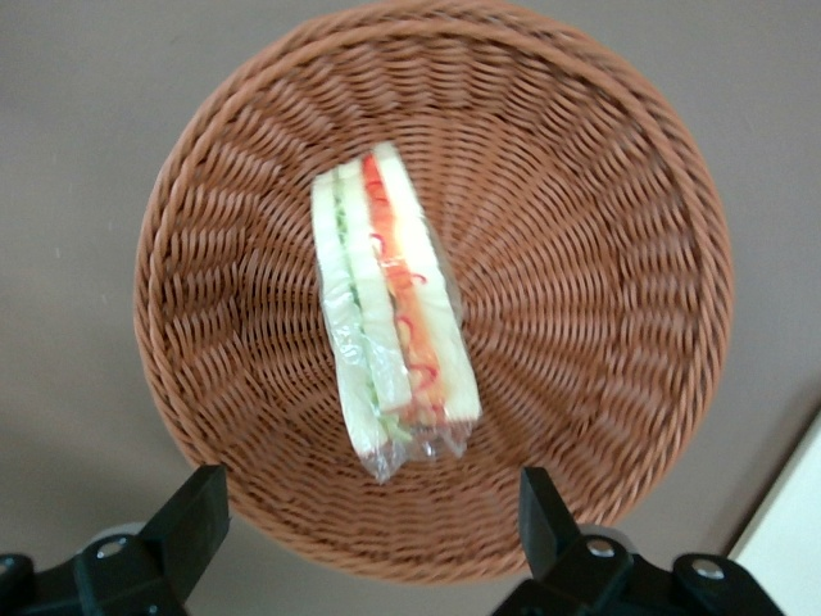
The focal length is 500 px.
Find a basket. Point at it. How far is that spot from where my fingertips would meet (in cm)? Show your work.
Where the fingertips would meet: pixel (377, 474), depth ~ 16.3 cm
Basket: pixel (562, 180), depth ~ 27.1 cm
Ahead = object depth - fingertip depth = 27.1 - 16.3 = 10.8 cm
Right of the fingertips ~ 9.3 cm
Down from the fingertips ~ -12.6 cm
Distance = sqrt(ahead**2 + right**2 + down**2) = sqrt(10.8**2 + 9.3**2 + (-12.6)**2) = 19.0 cm
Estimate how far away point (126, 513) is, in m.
0.324
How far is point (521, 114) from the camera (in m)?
0.258
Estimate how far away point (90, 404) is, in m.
0.309
